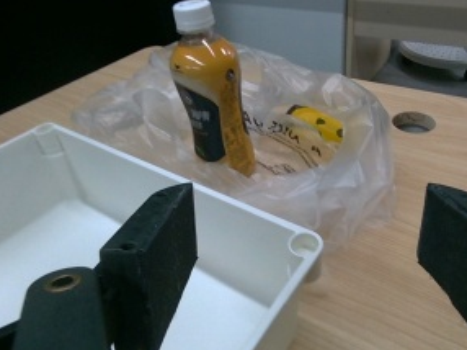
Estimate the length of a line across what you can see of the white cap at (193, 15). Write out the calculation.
True size ≈ 2.8 cm
Edge pixels: (176, 20), (211, 12)
Size in pixels = √((211 - 176)² + (20 - 12)²) = 36 px
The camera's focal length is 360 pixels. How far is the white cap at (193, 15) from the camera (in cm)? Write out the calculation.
Distance from the camera = focal length × true size / size in pixels = 360 × 2.8 / 36 = 28.0 cm
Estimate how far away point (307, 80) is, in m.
0.350
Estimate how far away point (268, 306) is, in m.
0.254
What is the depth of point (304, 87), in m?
0.346
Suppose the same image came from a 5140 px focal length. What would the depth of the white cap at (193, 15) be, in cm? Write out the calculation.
Distance from the camera = focal length × true size / size in pixels = 5140 × 2.8 / 36 = 399.8 cm
